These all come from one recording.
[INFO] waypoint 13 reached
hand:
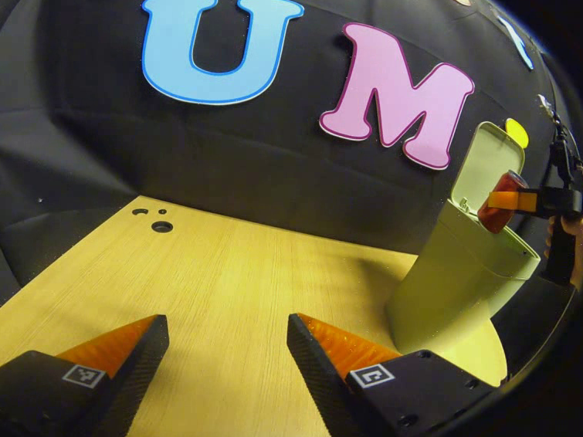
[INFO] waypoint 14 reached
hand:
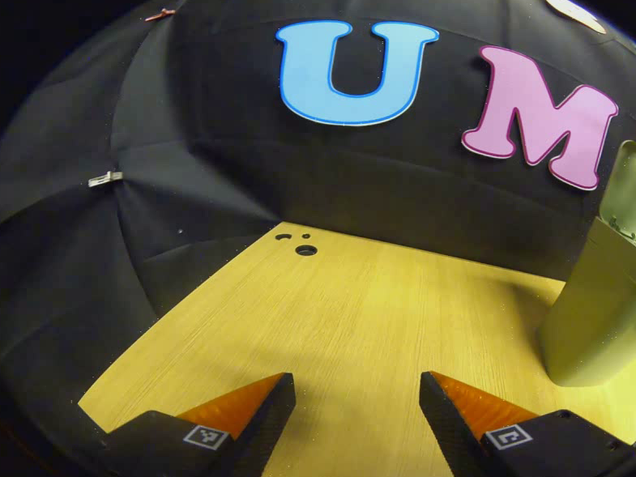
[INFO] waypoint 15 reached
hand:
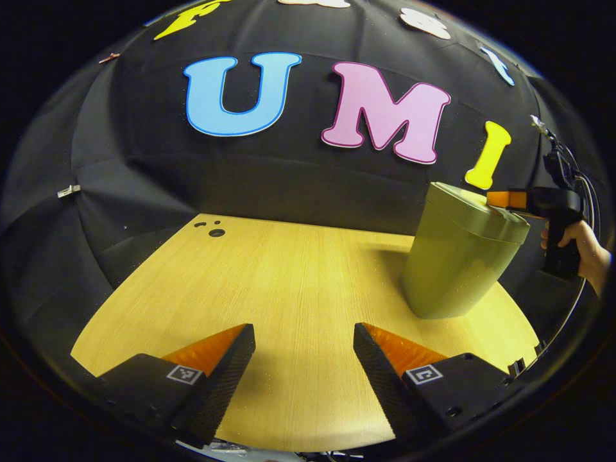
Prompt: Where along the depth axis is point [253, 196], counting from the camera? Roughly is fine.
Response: About 65 cm from the camera.

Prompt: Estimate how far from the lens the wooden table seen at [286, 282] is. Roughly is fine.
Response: Approximately 46 cm.

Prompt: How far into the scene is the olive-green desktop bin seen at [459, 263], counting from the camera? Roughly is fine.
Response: The depth is 29 cm.

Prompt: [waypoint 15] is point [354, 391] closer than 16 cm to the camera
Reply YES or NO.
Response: NO

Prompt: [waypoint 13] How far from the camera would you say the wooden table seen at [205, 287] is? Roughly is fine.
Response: It's about 43 cm away.

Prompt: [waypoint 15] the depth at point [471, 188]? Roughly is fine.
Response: Point [471, 188] sits about 54 cm away.

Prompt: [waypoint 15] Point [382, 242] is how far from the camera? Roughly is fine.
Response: 70 cm.

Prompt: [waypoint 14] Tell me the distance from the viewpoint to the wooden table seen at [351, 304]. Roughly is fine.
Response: Roughly 47 cm.

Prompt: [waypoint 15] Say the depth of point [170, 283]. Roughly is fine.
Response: The depth is 39 cm.

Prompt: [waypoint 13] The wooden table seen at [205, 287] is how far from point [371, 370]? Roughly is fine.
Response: Estimated: 40 cm.

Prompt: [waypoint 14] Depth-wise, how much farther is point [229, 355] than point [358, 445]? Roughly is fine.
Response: About 13 cm further away.

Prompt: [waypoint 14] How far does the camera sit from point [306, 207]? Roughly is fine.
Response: Roughly 69 cm from the viewpoint.

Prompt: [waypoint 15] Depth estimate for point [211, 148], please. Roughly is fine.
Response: About 53 cm from the camera.

